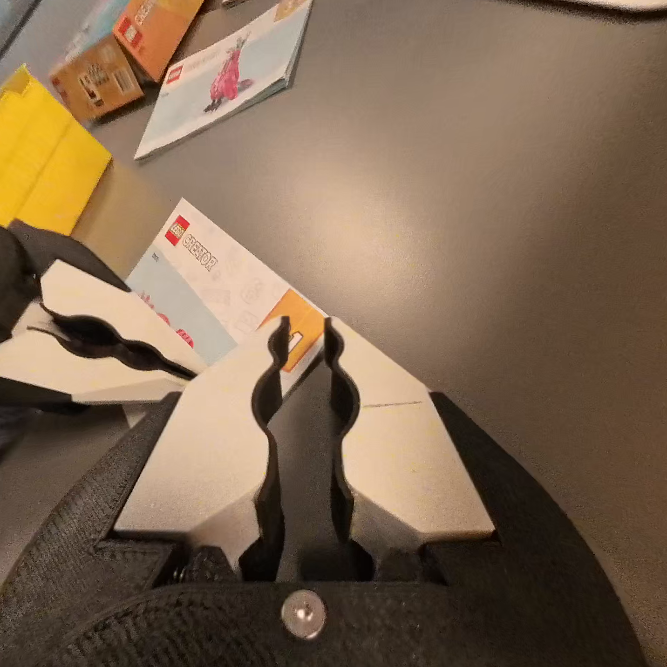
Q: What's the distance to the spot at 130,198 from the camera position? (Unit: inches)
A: It's roughly 14.1 in from the lens.
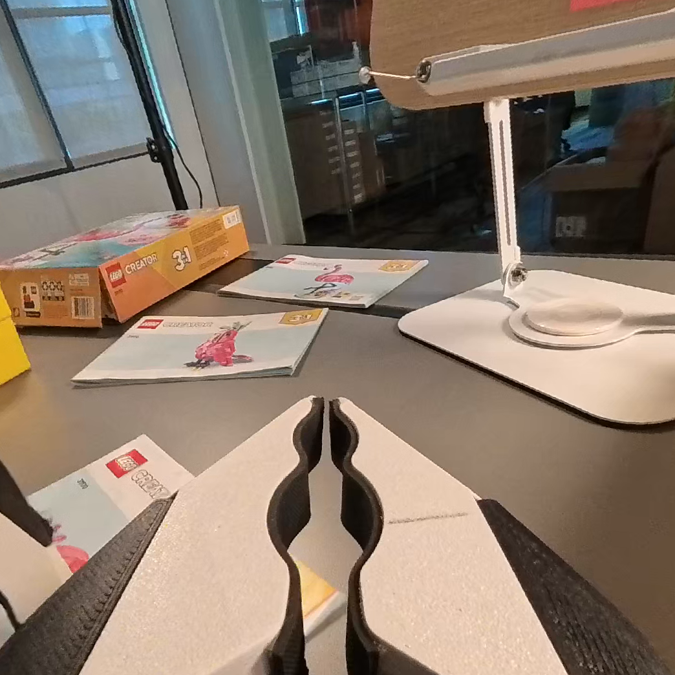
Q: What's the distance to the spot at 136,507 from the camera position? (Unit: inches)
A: It's roughly 10.5 in from the lens.
